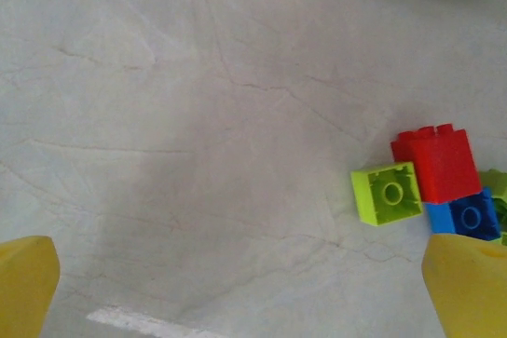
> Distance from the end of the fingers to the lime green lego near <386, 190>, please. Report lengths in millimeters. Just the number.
159
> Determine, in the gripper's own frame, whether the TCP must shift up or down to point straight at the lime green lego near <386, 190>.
down
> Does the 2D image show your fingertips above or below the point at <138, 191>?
below
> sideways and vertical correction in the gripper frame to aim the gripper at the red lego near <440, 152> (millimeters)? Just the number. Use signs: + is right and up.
(+118, -39)
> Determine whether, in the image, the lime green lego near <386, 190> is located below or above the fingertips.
above
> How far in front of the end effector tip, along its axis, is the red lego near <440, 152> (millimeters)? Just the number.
112
